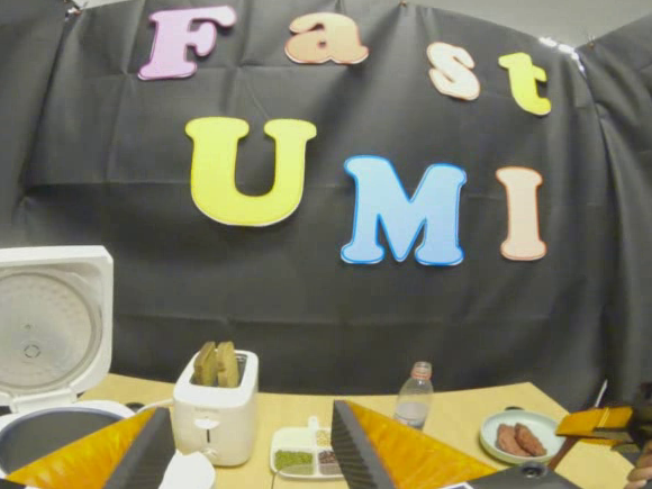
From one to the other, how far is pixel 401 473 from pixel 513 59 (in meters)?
1.494

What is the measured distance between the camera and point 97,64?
86.1 cm

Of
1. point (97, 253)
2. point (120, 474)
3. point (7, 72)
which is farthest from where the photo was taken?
point (7, 72)

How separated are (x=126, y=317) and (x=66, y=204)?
16.95 inches

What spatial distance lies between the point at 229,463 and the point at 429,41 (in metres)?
1.422

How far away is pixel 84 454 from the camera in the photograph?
7.8 cm

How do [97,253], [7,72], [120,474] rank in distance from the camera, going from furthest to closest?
[7,72]
[97,253]
[120,474]

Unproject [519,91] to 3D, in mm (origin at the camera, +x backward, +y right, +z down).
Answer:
(-1058, 743, -621)

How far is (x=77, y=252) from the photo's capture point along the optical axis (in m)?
0.382

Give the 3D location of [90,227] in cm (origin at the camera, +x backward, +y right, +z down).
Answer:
(-86.1, -66.4, -6.2)

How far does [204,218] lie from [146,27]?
2.651ft

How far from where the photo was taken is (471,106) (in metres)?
1.023

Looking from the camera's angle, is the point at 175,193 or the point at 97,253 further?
the point at 175,193

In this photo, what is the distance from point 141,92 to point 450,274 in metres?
1.108

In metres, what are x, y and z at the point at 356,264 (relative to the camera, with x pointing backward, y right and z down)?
(-0.976, 0.086, 0.062)

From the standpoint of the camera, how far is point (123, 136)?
87.9 cm

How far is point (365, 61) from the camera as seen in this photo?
0.970m

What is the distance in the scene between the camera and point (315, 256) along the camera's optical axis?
0.960 metres

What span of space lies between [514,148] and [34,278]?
1295 millimetres

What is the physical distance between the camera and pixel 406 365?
3.292ft

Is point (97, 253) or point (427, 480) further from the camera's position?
point (97, 253)

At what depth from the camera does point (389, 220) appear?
98.3 cm
